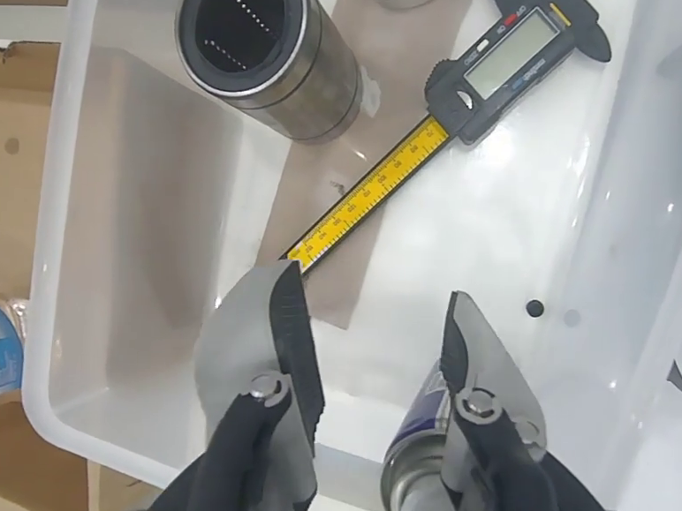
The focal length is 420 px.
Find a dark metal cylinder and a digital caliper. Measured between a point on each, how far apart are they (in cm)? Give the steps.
Dark metal cylinder: at (257, 42), depth ≈ 14.7 cm
Digital caliper: at (548, 19), depth ≈ 17.0 cm
Offset across the image ≈ 11.7 cm
Depth offset = 17.0 - 14.7 = 2.3 cm
Distance = √(offset across the image² + depth offset²) = √(11.7² + 2.3²) = 11.9 cm
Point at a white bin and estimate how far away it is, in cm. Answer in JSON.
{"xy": [594, 198], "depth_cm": 18.9}
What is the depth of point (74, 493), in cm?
21.4
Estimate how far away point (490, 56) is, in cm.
17.6
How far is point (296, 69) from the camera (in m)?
0.137
